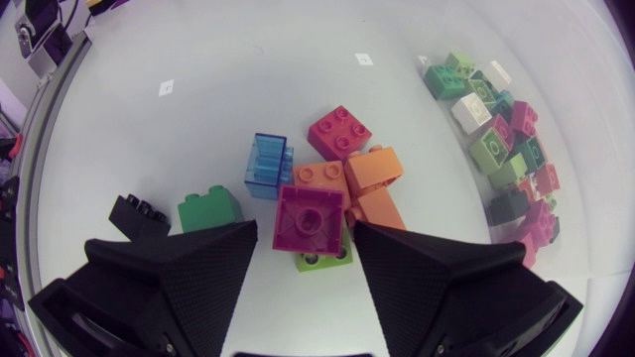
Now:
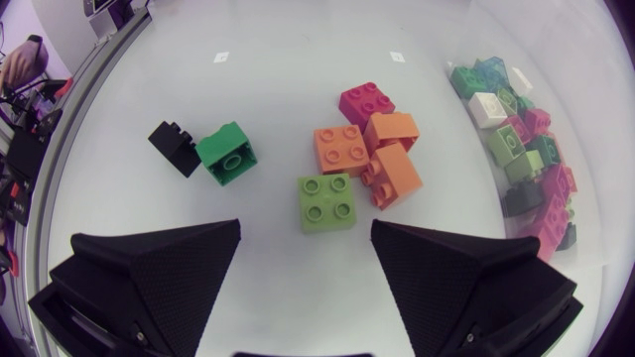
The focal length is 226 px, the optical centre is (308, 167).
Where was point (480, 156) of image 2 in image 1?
[462, 165]
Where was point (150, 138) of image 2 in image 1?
[110, 218]
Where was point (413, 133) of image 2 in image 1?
[396, 172]
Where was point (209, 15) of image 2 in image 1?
[150, 30]
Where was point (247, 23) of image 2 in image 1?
[191, 36]
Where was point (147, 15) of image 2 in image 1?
[86, 39]
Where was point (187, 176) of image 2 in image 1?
hidden
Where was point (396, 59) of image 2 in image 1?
[363, 63]
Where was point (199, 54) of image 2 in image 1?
[143, 84]
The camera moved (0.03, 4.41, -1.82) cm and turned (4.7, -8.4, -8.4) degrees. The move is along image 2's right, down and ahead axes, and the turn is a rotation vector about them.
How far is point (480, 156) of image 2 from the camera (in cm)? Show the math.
Match in image 1: (462, 165)
Lens distortion: too large to triangulate
Estimated depth ≈ 16.6 cm
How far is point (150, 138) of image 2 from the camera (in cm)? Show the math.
Match in image 1: (110, 218)
Lens distortion: too large to triangulate
Estimated depth ≈ 13.4 cm
